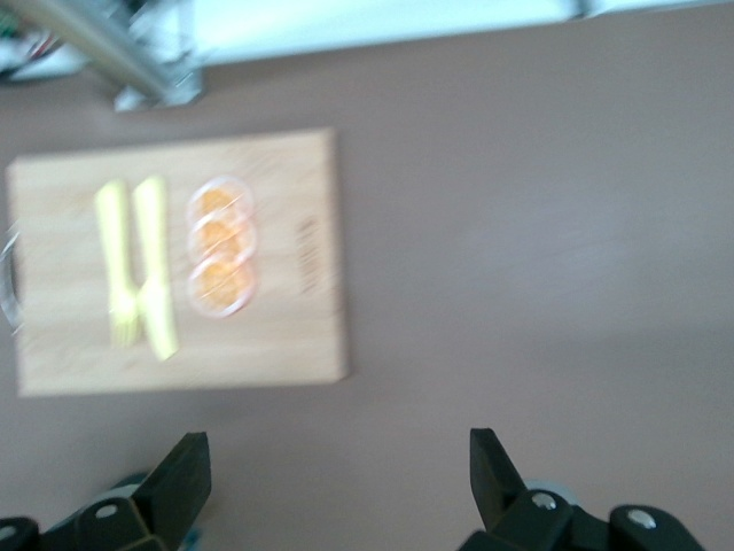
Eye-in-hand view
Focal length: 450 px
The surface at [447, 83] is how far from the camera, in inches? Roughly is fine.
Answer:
17 in, roughly.
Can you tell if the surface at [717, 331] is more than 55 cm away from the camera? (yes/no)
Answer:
no
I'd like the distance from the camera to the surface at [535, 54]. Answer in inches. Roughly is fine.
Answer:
I'd say 17 in.
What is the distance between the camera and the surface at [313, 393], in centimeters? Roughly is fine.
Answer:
Its depth is about 44 cm.
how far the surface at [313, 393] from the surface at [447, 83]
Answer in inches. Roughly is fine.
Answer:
It comes to 13 in.
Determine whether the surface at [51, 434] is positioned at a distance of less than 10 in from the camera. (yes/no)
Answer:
no
